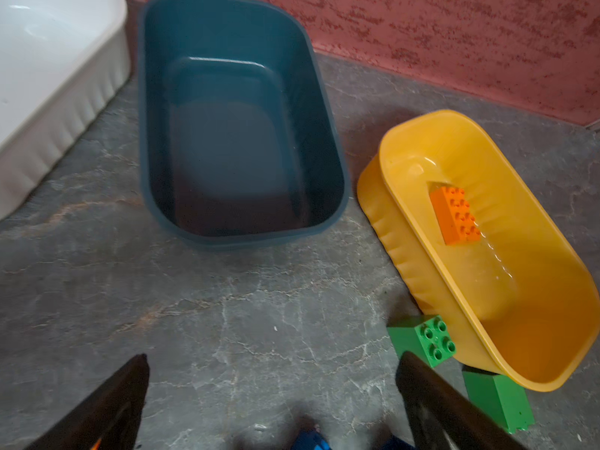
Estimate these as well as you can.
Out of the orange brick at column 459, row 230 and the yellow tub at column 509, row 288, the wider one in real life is the yellow tub.
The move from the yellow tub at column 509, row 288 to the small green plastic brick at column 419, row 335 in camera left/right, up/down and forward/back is 15.6 centimetres left, 1.8 centimetres down and 8.3 centimetres back.
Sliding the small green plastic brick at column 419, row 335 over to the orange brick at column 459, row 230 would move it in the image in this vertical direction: up.
